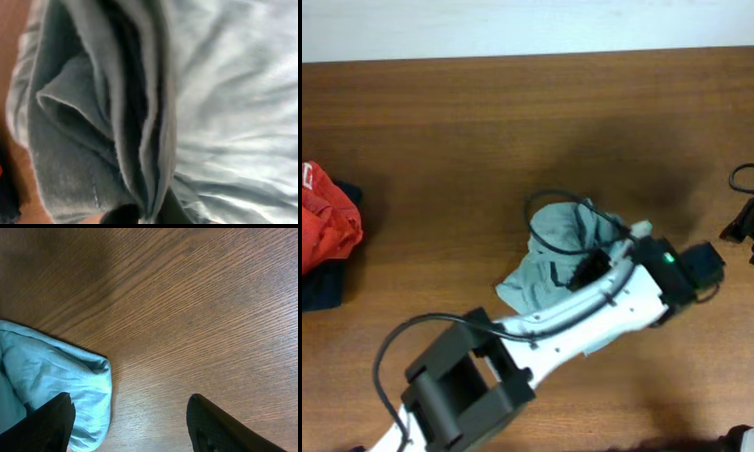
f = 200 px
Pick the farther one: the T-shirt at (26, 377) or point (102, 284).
The T-shirt at (26, 377).

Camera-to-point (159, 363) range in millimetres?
Roughly 222 mm.

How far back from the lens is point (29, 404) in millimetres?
Roughly 290 mm.

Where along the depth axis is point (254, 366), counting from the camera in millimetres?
Roughly 196 mm.

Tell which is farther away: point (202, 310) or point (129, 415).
Point (129, 415).

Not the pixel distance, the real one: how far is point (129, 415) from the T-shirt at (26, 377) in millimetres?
Roughly 154 mm.

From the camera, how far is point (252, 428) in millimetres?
Roughly 228 mm.

